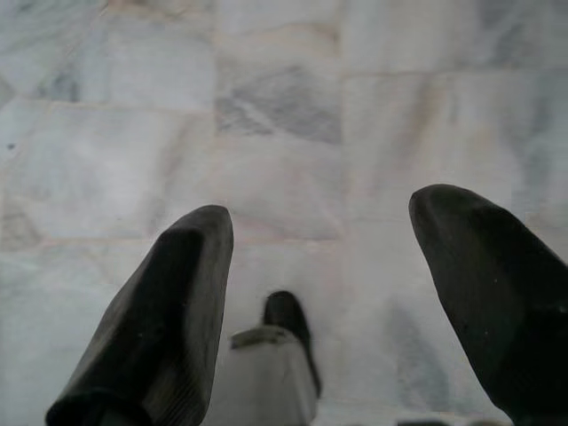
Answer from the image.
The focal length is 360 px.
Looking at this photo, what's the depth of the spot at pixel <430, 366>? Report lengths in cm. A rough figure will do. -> It's 63 cm away.
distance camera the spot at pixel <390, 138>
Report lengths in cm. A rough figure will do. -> Maybe 70 cm.
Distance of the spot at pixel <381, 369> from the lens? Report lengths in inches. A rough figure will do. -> Close to 25 in.
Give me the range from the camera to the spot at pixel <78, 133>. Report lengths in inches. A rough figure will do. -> Its depth is about 31 in.
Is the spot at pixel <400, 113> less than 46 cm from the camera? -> No
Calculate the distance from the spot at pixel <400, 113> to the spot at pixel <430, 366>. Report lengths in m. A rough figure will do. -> approx 0.48 m
